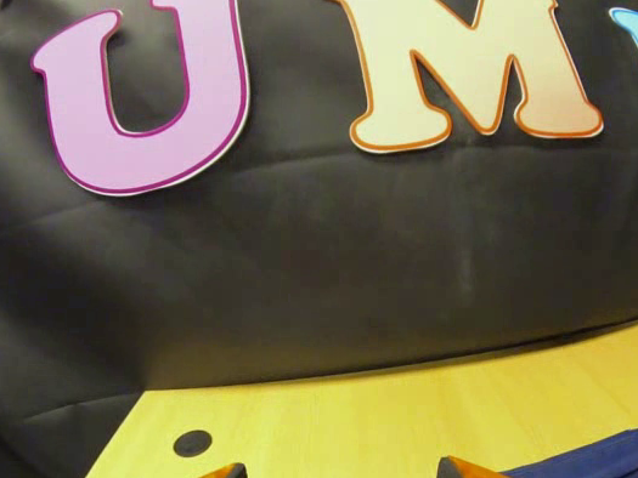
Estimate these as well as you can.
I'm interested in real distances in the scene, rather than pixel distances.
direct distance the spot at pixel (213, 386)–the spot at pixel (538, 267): 20.2 inches.
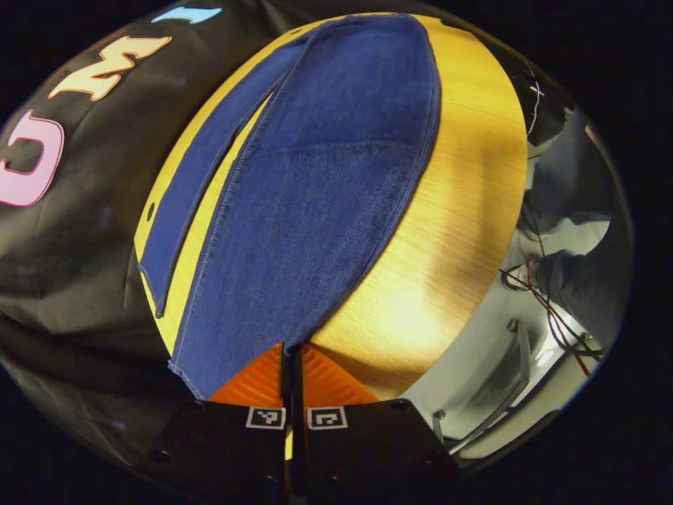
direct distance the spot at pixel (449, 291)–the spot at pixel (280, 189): 6.2 inches.
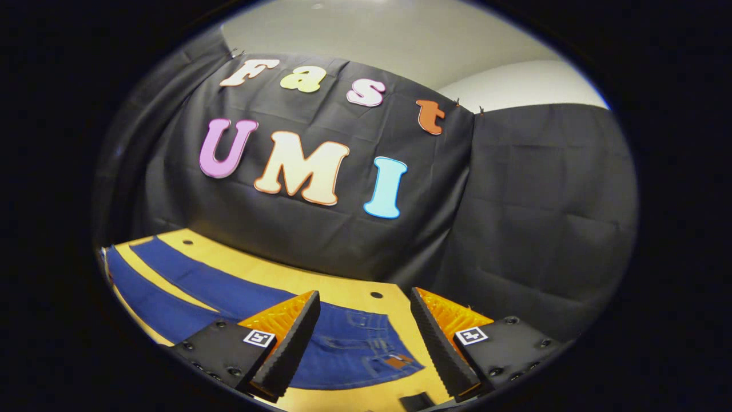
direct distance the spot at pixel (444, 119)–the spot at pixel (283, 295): 52.0 inches.
